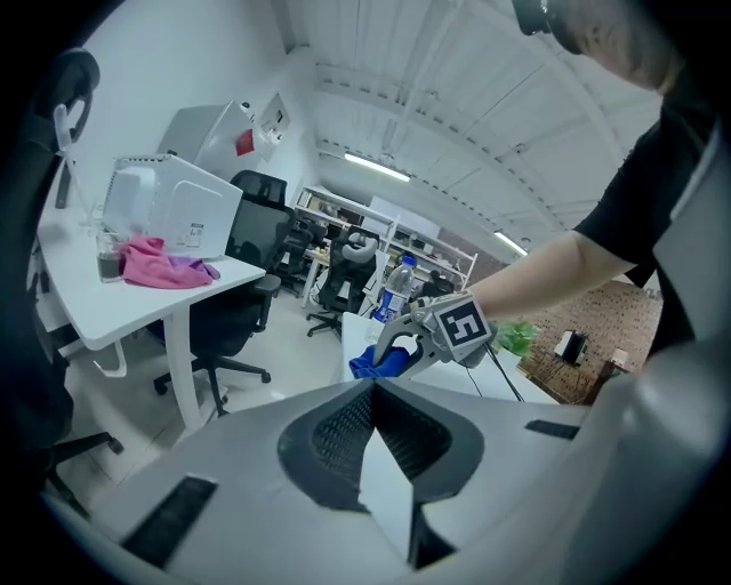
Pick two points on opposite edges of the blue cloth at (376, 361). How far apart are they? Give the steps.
Physical size ≈ 10.6 cm
Edges: (348, 363), (408, 359)
Size in pixels = √((408 − 348)² + (363 − 359)²) = 60 px
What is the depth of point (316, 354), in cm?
149.1
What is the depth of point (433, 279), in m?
2.48
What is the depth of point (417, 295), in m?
2.57
